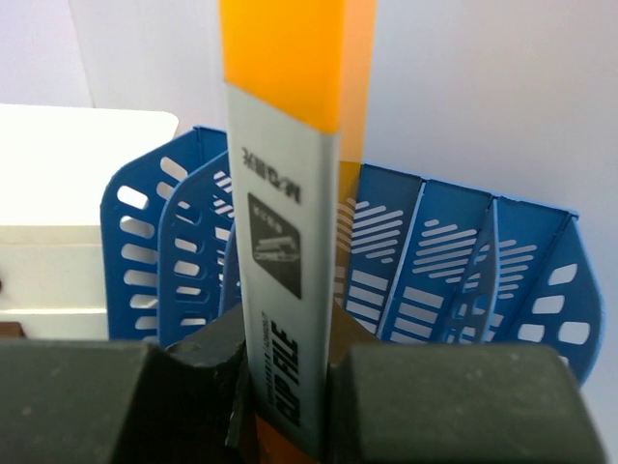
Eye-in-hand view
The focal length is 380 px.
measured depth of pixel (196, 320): 32.0 cm
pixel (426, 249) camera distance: 31.9 cm
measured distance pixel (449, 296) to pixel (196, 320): 22.1 cm
